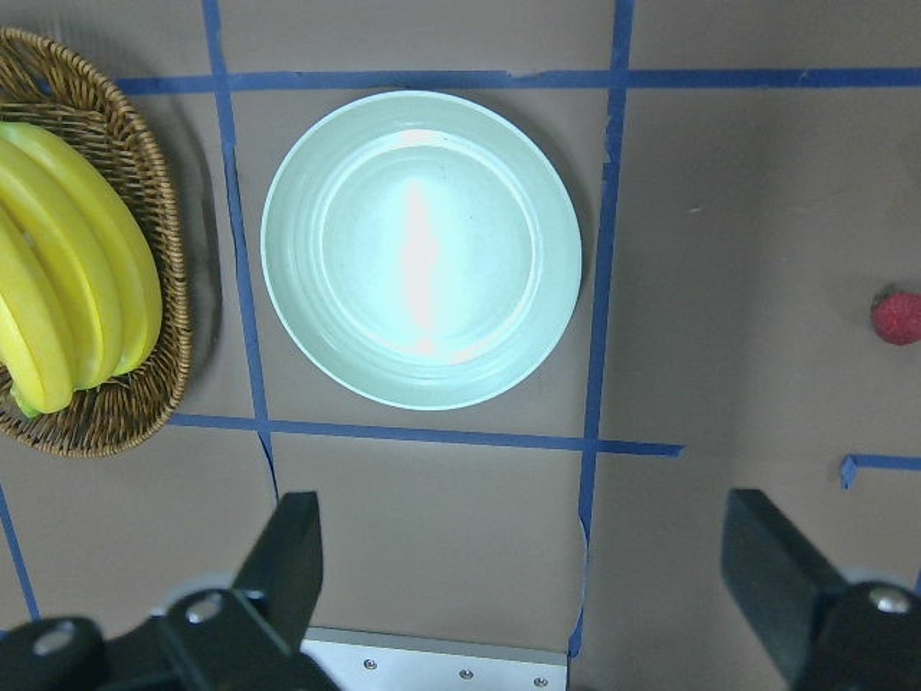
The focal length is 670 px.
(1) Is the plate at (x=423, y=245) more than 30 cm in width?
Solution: No
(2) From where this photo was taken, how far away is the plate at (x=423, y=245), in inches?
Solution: 16.6 in
